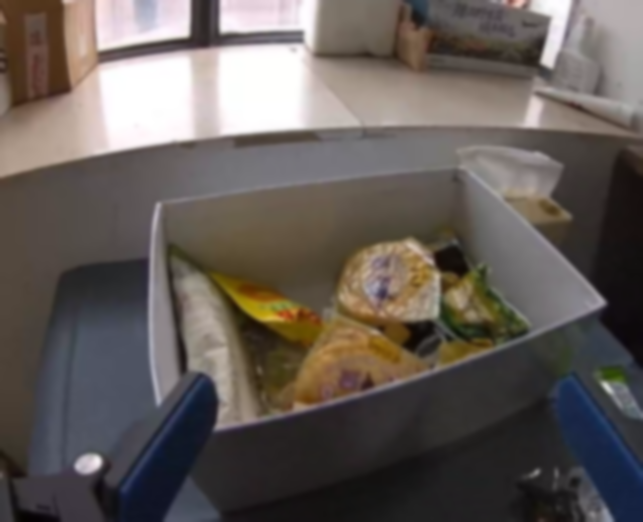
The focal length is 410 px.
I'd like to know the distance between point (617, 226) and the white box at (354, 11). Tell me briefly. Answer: I'd say 679mm.
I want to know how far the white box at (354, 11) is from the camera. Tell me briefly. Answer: The white box at (354, 11) sits about 668mm away.
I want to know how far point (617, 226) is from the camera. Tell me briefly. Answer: Around 677mm.
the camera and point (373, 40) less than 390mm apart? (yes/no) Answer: No
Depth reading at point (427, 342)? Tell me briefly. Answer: Its depth is about 299mm.
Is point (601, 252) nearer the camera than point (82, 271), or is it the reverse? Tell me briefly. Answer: I'd say point (82, 271).
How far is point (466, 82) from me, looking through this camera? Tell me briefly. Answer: Point (466, 82) sits about 644mm away.
